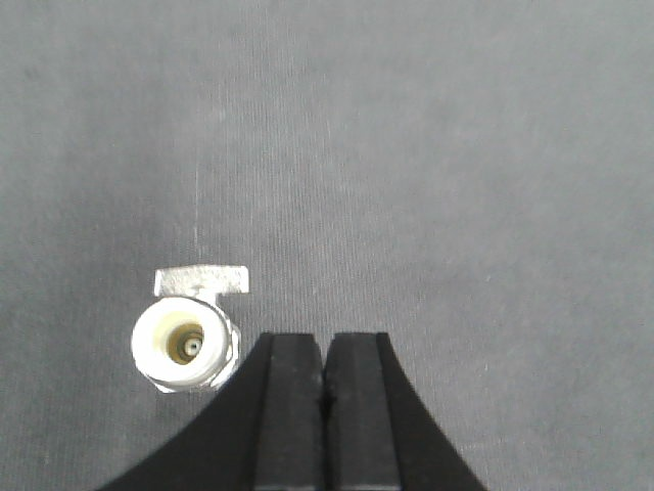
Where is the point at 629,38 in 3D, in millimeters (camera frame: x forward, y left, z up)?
(396, -246, 144)

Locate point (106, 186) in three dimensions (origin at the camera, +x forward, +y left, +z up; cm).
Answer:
(31.9, 13.1, 2.3)

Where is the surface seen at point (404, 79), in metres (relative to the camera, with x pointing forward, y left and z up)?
(0.363, -0.064, 0.103)

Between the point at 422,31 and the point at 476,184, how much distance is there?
0.417ft

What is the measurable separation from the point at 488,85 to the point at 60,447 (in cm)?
35.8

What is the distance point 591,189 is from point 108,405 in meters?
0.334

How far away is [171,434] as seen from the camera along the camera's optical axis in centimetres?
28.2

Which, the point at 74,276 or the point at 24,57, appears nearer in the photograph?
the point at 74,276

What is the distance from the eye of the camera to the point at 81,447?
279 millimetres

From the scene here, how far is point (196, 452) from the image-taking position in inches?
2.81

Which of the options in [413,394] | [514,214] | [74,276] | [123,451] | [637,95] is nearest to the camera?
[413,394]

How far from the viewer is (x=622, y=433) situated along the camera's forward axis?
29.0 cm

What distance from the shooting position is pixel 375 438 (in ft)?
0.252

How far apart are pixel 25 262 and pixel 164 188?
0.298 ft

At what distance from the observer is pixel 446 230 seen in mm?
326

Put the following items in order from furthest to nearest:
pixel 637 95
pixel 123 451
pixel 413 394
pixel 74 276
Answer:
pixel 637 95 → pixel 74 276 → pixel 123 451 → pixel 413 394

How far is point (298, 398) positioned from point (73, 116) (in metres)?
0.308

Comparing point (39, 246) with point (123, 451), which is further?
point (39, 246)

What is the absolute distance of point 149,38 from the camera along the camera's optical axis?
1.173 ft

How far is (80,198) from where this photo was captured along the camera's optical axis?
0.316 m

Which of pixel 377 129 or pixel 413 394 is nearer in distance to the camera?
pixel 413 394

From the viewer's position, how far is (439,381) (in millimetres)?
292

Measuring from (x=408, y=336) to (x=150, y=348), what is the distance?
152mm
